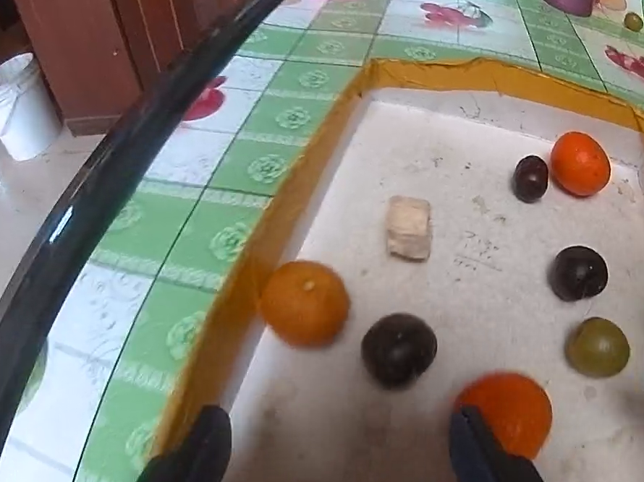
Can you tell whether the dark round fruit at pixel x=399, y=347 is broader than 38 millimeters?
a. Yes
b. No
b
